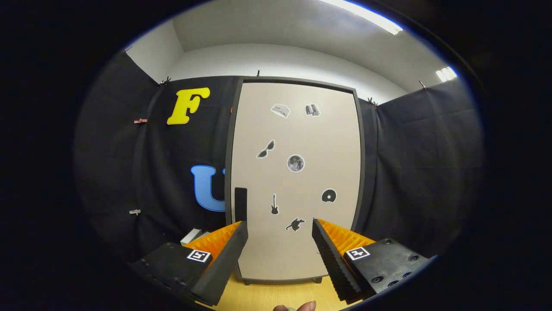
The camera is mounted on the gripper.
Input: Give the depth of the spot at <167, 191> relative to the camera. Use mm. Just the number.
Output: 715
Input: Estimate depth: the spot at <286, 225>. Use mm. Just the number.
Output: 335
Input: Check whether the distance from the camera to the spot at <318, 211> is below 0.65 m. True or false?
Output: true
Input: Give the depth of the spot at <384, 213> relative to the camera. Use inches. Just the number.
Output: 33.8
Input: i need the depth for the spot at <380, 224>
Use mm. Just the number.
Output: 856
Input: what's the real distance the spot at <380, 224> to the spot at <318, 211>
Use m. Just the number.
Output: 1.020
